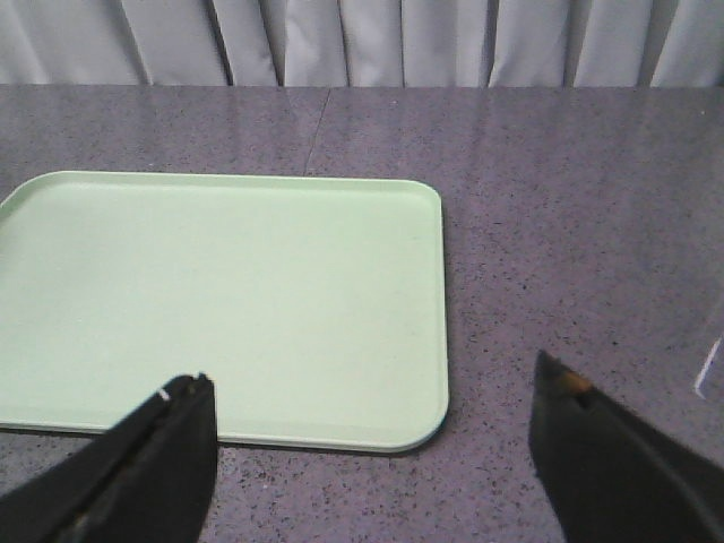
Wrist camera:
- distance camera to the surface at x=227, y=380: 34.3 cm
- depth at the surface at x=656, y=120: 59.9 cm
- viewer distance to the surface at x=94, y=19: 67.7 cm
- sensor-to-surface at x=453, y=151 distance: 56.3 cm
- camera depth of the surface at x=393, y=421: 31.8 cm
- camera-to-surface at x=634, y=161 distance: 53.6 cm
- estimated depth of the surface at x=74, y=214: 48.3 cm
